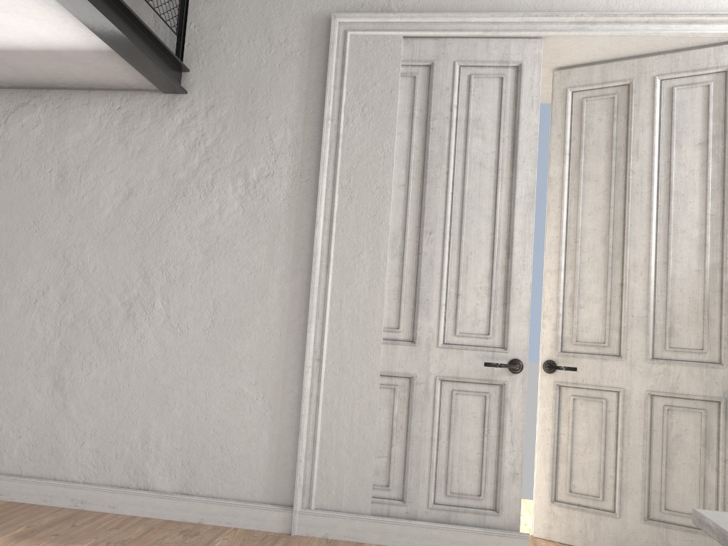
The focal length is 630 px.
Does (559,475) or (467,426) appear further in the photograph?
(559,475)

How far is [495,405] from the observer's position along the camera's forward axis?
11.1ft

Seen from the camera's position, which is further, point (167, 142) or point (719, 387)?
point (167, 142)

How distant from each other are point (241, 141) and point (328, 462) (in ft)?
6.21

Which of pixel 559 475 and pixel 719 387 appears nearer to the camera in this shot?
pixel 719 387

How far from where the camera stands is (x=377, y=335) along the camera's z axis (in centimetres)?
347

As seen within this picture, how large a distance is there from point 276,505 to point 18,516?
54.1 inches

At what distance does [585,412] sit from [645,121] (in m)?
1.70

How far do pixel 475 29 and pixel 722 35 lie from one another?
1309 mm

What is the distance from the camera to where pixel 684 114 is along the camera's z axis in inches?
138

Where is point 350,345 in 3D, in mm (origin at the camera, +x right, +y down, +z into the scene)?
(-73, 368, 3482)

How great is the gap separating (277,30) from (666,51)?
88.5 inches

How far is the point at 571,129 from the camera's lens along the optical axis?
3823 mm

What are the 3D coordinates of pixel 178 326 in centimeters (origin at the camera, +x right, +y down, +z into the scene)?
(-107, 28, 363)

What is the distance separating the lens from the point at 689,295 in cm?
339

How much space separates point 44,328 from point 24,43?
1.59 m

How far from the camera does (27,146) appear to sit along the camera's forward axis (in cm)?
387

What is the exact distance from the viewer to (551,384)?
3.69 metres

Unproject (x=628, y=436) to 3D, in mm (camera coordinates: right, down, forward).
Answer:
(1450, 867, 3451)

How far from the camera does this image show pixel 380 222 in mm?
3528

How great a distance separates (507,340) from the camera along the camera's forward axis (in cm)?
340
